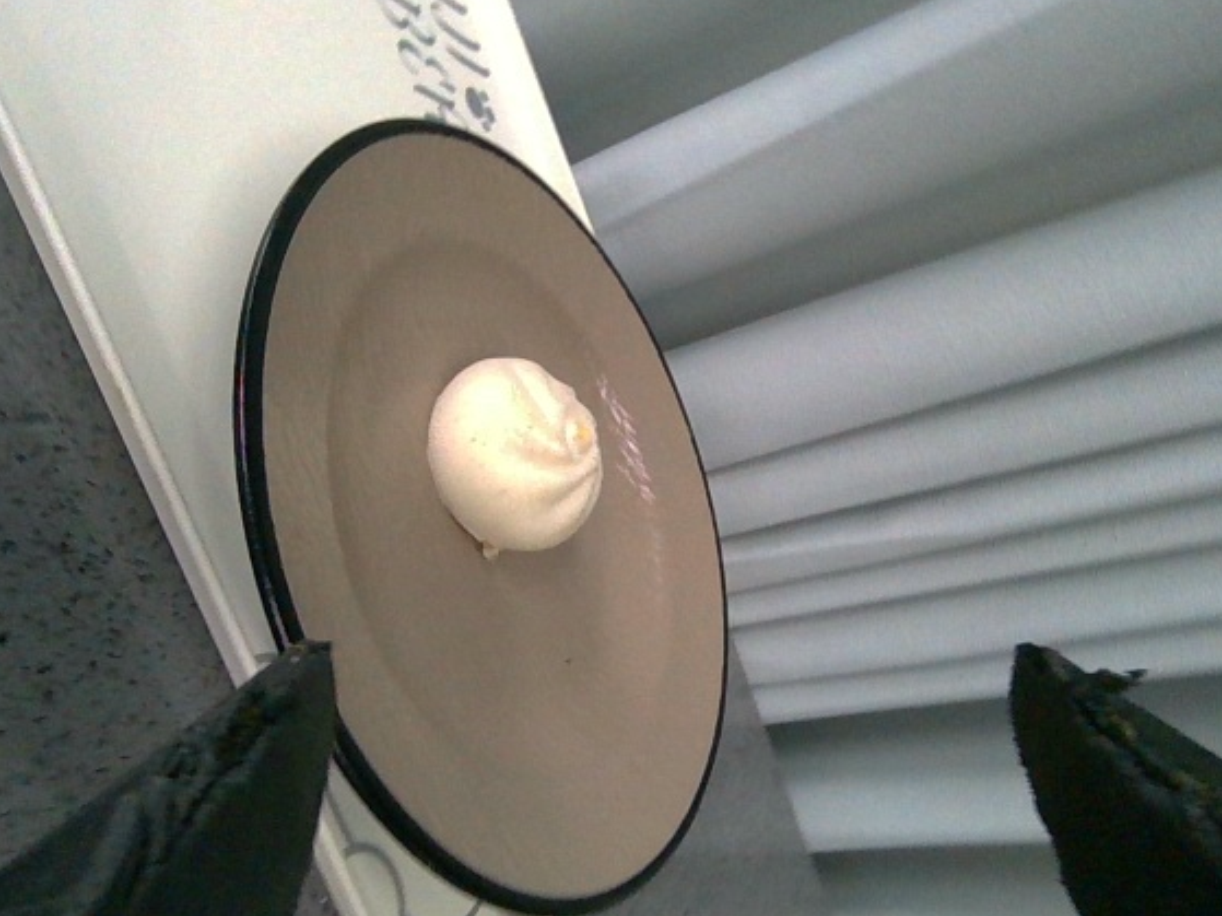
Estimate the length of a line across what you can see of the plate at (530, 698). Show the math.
Real size ~ 20.3 cm
Edges: (357, 132), (599, 906)
Size in the image = sqrt((599 - 357)**2 + (906 - 132)**2) = 811 px
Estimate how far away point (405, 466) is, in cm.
23.8
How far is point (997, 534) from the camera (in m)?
0.383
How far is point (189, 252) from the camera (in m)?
0.224
